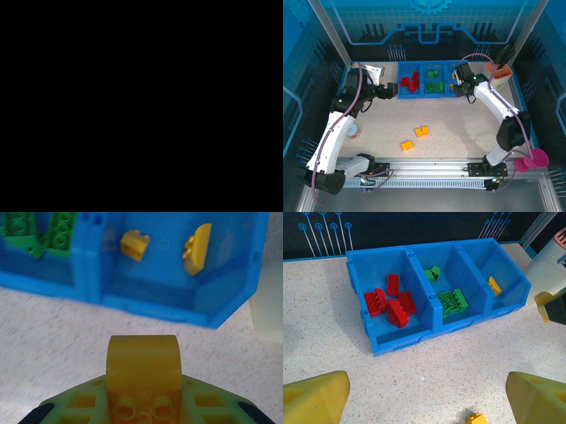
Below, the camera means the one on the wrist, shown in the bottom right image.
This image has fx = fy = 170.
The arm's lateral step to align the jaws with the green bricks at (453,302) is 7.7cm to the right.
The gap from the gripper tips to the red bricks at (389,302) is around 33.4cm.
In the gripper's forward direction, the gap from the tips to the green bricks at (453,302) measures 40.8cm.
